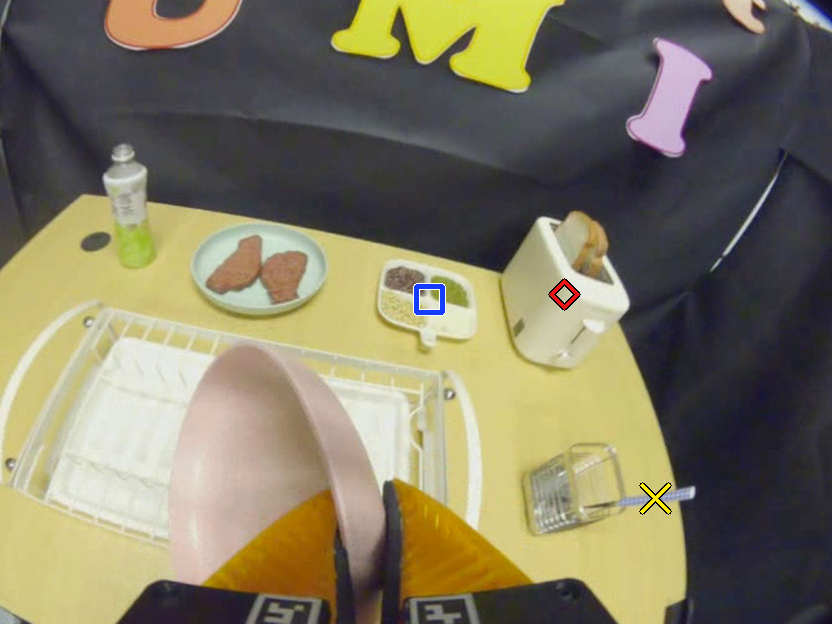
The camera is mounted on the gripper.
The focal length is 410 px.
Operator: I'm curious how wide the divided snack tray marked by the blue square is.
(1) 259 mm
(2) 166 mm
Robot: 2
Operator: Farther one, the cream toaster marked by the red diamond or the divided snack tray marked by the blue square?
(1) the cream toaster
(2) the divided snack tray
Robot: 2
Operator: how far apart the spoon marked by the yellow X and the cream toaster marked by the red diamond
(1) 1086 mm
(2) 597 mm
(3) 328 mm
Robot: 3
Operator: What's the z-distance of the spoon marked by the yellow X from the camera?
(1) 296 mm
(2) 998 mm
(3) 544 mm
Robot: 1
